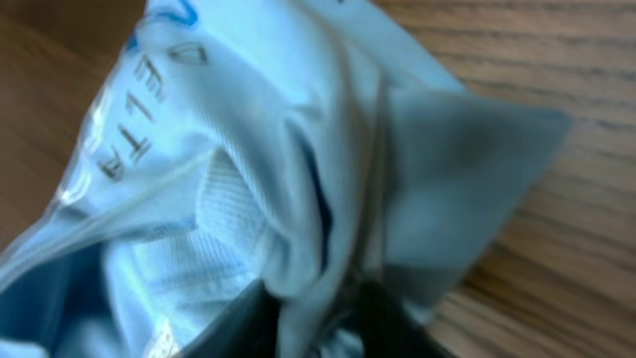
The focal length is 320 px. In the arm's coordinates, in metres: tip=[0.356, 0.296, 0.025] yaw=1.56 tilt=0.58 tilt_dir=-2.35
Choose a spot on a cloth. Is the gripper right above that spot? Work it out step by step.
Cloth: at (294, 162)
Spot straight below the gripper: (314, 296)
Offset right in the picture ≈ -0.006 m
Offset up in the picture ≈ 0.039 m
Picture right, in the arm's axes = (cos(yaw), sin(yaw)) = (cos(1.56), sin(1.56)) = (0.011, 1.000)
Picture up, in the arm's axes = (-sin(yaw), cos(yaw)) = (-1.000, 0.011)
Move = offset right × picture right + offset up × picture up = -0.006 × (0.011, 1.000) + 0.039 × (-1.000, 0.011) = (-0.039, -0.006) m
Target = tip + move = (0.356, 0.296) + (-0.039, -0.006) = (0.317, 0.290) m
Length of the move = √((-0.039)² + (-0.006)²) = 0.039 m
Lined up (within 0.02 m)? 0.039 ≥ 0.02, so no
